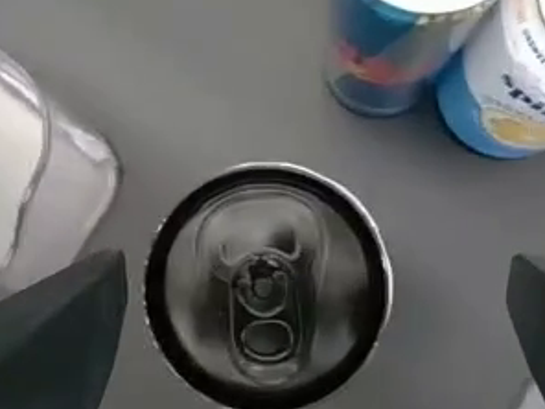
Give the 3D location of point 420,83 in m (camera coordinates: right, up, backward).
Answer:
(0.059, 0.048, -0.237)

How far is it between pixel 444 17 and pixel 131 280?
0.652 feet

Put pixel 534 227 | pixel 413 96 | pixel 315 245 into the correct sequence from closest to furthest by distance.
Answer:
pixel 315 245 → pixel 413 96 → pixel 534 227

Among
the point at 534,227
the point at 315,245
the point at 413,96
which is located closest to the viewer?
the point at 315,245

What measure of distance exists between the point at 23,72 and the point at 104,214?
0.286 feet

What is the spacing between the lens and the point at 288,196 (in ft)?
0.443

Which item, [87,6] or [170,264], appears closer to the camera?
[170,264]

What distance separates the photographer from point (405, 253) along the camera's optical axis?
0.943 ft

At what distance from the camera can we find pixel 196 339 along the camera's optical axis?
134 mm

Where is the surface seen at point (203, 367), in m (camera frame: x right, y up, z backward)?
(-0.015, -0.036, -0.134)

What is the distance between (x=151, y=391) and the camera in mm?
291

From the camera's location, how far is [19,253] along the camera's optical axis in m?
0.300

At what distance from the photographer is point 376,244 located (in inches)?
5.24

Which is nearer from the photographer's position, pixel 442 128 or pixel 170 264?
pixel 170 264

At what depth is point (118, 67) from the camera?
0.304m

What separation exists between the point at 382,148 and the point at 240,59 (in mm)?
84

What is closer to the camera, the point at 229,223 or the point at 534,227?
the point at 229,223

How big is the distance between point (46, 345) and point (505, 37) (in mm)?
161

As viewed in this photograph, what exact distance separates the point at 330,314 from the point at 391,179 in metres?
0.168

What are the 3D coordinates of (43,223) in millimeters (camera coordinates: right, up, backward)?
(-115, -9, -300)

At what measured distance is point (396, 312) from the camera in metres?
0.286

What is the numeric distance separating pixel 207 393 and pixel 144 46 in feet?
0.707

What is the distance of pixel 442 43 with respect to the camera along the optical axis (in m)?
0.185
